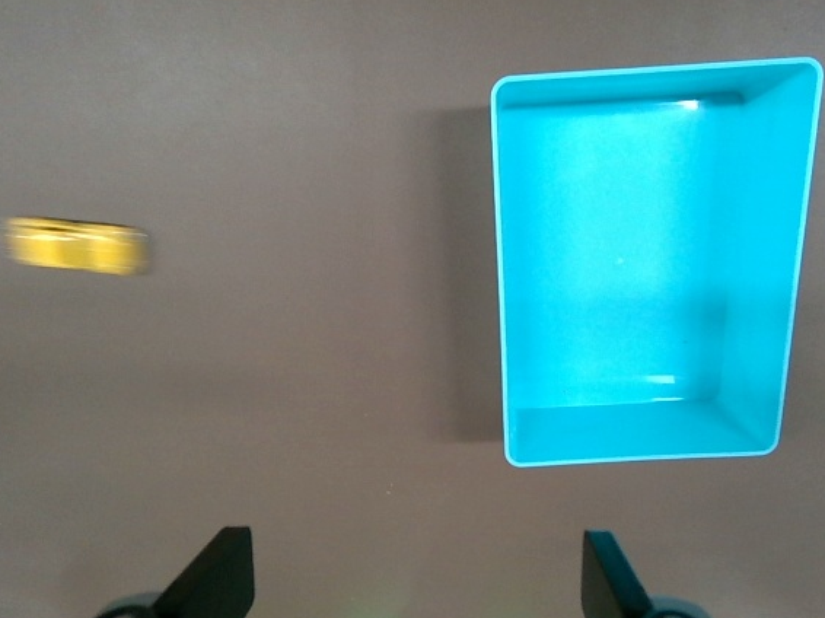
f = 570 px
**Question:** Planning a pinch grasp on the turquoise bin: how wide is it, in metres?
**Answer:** 0.257 metres

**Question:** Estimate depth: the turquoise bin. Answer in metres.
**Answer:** 0.530 metres

